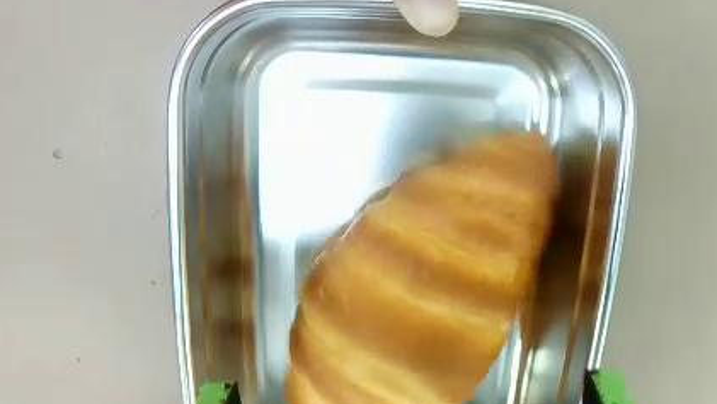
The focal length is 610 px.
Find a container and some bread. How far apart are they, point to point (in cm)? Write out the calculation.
Container: pixel (309, 94), depth ~ 20.9 cm
Bread: pixel (416, 294), depth ~ 17.0 cm
Difference across the image ~ 7.3 cm
Depth difference = 20.9 - 17.0 = 3.9 cm
Total distance = sqrt(difference across the image**2 + depth difference**2) = sqrt(7.3**2 + 3.9**2) = 8.3 cm
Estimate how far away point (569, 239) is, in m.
0.19
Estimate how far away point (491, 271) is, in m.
0.17
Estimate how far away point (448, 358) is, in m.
0.17
